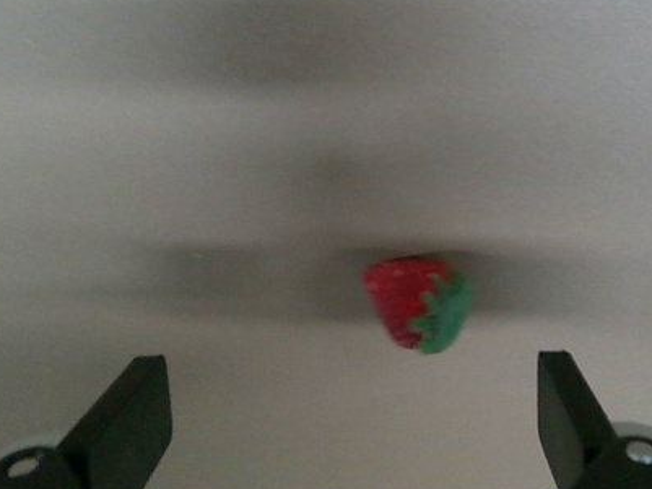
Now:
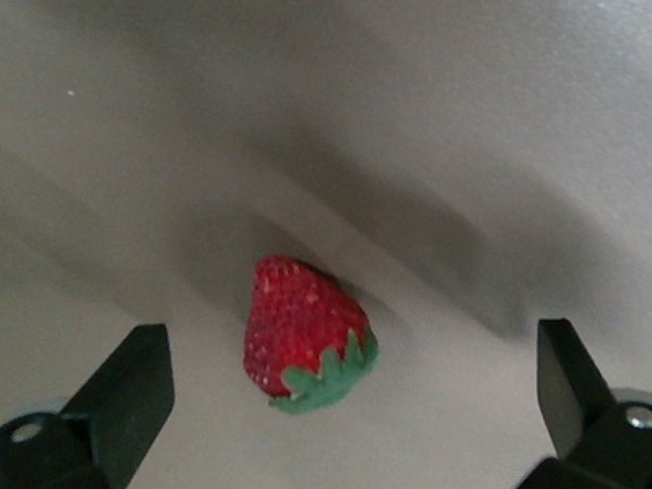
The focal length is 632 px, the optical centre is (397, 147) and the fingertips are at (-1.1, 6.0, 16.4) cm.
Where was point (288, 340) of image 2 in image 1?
[400, 304]
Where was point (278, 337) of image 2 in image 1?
[395, 307]
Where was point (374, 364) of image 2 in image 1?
[467, 286]
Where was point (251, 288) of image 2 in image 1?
[371, 295]
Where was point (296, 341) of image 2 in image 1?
[405, 303]
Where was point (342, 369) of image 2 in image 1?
[441, 299]
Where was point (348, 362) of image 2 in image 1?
[444, 294]
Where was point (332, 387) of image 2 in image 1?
[449, 316]
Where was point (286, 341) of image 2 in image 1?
[400, 306]
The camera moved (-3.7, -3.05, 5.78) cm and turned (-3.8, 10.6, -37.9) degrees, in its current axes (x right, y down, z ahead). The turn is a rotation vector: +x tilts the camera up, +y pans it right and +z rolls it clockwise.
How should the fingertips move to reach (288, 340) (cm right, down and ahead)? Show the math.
Match in image 1: (400, 304)
Lens distortion: small
Corrected for the turn = (400, 304) rotated by (3.8, -10.6, 37.9) degrees = (205, 198)
Parallax in y = 198 - 340 = -142 px
Pixels from centre = 198 - 147 = 51 px
Depth = (focal length × move down - pixels from centre × move ahead) / parallax = (632 × (-3.05) - 51 × 5.78) / (-142) = (-1927.6 - 294.78) / (-142) = -2222.38 / (-142) = 15.7 cm
Right of the camera = (x - centre x) × depth / focal length = (288 - 397) × 15.7 / 632 = -2.7 cm
Down from the camera = (y - centre y) × depth / focal length = (340 - 147) × 15.7 / 632 = 4.8 cm
From the fingertips = (right, down, depth) - fingertips = (-2.7, 4.8, 15.7) - (-1.1, 6.0, 16.4) = (-1.6, -1.2, -0.7) cm
If I closed now, would that point be between the fingertips? maybe
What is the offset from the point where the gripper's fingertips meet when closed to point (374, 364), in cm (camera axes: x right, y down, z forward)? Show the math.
Match in image 1: (467, 286)
Lens distortion: small
Corrected for the turn = (467, 286) rotated by (3.8, -10.6, 37.9) degrees = (271, 223)
Parallax in y = 223 - 364 = -141 px
Pixels from centre = 223 - 147 = 76 px
Depth = (focal length × move down - pixels from centre × move ahead) / parallax = (632 × (-3.05) - 76 × 5.78) / (-141) = (-1927.6 - 439.28) / (-141) = -2366.88 / (-141) = 16.8 cm
Right of the camera = (x - centre x) × depth / focal length = (374 - 397) × 16.8 / 632 = -0.6 cm
Down from the camera = (y - centre y) × depth / focal length = (364 - 147) × 16.8 / 632 = 5.8 cm
From the fingertips = (right, down, depth) - fingertips = (-0.6, 5.8, 16.8) - (-1.1, 6.0, 16.4) = (0.5, -0.2, 0.4) cm
If I closed now, would that point be between the fingertips? yes
